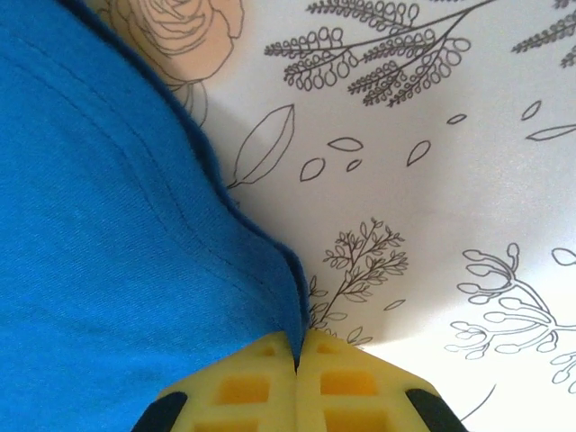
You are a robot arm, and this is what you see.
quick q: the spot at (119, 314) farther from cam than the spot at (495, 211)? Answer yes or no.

yes

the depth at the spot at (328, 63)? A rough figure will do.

about 6 cm

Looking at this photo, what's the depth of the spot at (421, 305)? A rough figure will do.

about 9 cm

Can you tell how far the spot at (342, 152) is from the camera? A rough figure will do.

about 7 cm

